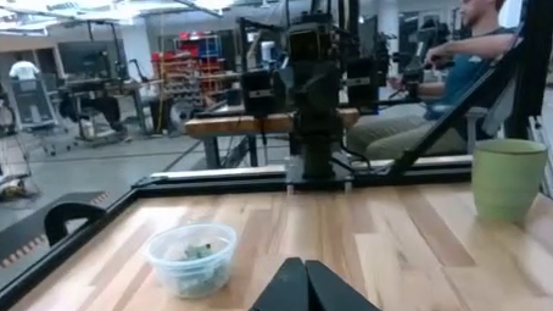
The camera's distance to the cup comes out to twenty inches.
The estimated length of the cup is five inches.
